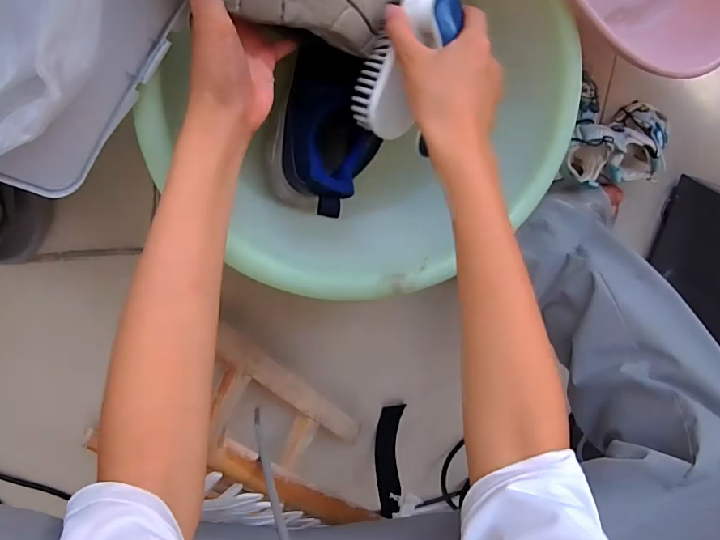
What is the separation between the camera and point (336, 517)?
404 mm

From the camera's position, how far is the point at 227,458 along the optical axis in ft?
1.088

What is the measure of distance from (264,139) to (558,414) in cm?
33.0

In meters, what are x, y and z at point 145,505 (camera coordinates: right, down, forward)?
(-0.111, 0.119, 0.218)

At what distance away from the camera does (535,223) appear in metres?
0.483

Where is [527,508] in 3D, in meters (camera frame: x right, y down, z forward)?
(0.092, 0.124, 0.233)

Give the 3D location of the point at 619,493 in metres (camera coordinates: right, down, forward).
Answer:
(0.179, 0.144, 0.279)

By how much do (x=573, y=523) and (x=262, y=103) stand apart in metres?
0.307

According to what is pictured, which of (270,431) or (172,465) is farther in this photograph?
(270,431)

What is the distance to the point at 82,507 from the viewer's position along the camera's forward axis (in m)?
0.204

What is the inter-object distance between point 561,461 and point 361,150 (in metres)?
0.278

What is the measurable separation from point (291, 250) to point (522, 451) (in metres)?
0.236

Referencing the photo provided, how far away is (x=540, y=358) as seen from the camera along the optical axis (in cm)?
29.4

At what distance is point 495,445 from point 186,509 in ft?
0.623

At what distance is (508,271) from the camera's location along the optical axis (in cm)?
29.5

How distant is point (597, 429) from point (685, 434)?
103 millimetres

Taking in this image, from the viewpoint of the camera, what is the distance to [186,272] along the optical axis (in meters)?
0.270

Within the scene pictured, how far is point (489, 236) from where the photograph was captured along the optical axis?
29.7 centimetres

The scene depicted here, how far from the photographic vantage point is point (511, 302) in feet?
0.952
